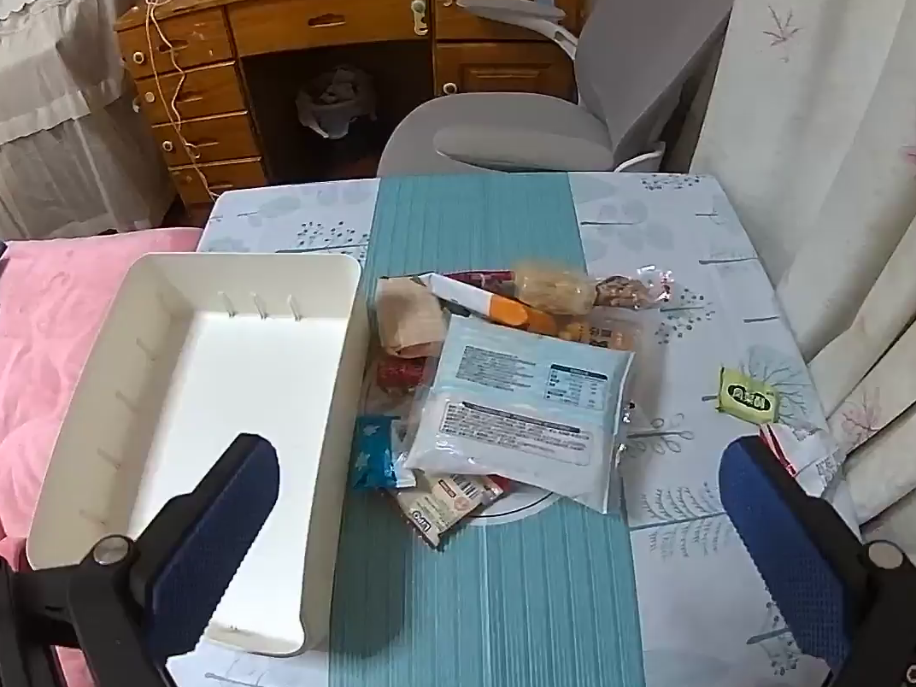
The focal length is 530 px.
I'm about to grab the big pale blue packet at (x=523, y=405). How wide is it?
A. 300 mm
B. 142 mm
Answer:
B
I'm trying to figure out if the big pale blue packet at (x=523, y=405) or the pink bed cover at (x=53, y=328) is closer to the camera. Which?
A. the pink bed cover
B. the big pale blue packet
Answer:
B
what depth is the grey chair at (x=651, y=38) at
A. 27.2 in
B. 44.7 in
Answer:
A
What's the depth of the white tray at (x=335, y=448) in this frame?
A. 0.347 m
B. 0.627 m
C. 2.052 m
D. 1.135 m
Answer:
A
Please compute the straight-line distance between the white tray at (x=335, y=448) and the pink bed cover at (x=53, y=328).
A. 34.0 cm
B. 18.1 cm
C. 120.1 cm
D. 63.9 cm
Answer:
D
